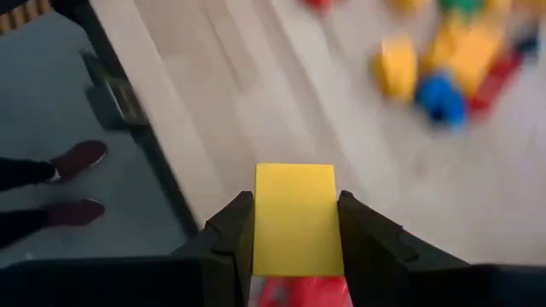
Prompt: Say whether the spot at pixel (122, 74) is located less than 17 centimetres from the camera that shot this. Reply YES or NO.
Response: NO

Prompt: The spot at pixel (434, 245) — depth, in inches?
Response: That's 13.0 inches.

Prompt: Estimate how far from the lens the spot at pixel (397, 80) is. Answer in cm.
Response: 29.0 centimetres or so.

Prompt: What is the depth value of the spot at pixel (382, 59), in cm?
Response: Looks like 29.0 centimetres.

